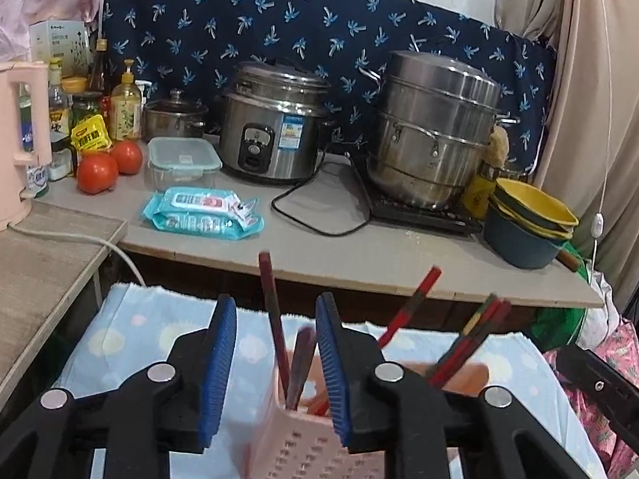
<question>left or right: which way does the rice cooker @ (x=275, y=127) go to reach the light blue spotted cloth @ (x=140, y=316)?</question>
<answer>left</answer>
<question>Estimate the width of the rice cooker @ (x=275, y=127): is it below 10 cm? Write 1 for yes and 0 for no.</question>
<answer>0</answer>
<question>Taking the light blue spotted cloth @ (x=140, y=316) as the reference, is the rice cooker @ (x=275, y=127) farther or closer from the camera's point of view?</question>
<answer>farther</answer>
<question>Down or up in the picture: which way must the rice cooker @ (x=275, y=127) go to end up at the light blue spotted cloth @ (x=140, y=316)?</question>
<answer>down</answer>
